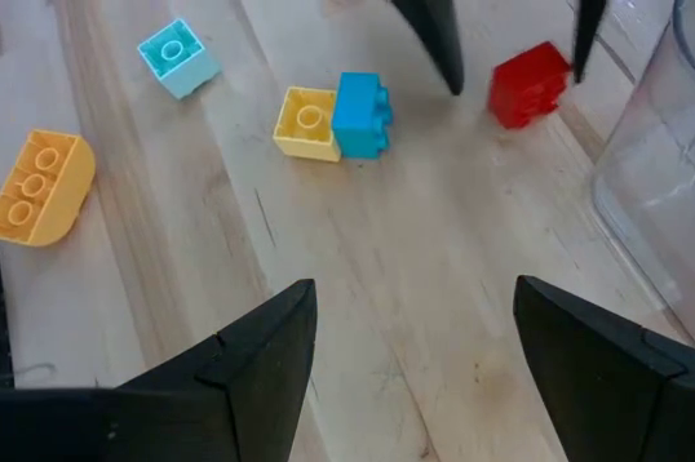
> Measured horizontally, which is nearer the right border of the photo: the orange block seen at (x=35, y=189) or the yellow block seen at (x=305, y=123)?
the yellow block
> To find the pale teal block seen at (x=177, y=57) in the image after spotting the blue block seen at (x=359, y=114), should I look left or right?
left
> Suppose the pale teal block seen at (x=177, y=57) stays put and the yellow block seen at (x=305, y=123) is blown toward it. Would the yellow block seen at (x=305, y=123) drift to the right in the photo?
no
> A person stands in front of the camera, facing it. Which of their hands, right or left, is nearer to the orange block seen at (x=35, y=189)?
right
